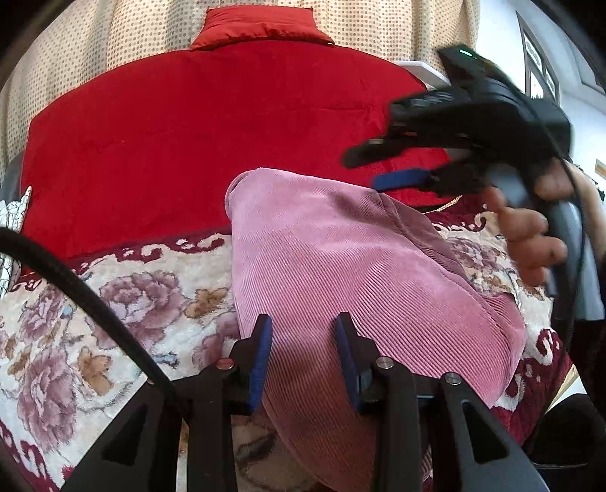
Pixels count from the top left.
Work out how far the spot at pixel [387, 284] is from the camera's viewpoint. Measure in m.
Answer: 0.127
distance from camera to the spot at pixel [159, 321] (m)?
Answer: 0.210
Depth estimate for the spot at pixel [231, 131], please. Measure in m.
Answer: 0.416
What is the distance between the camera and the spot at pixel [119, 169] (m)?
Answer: 0.350
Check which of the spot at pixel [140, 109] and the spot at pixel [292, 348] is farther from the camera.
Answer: spot at pixel [140, 109]
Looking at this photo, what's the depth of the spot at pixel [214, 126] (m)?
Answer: 0.406
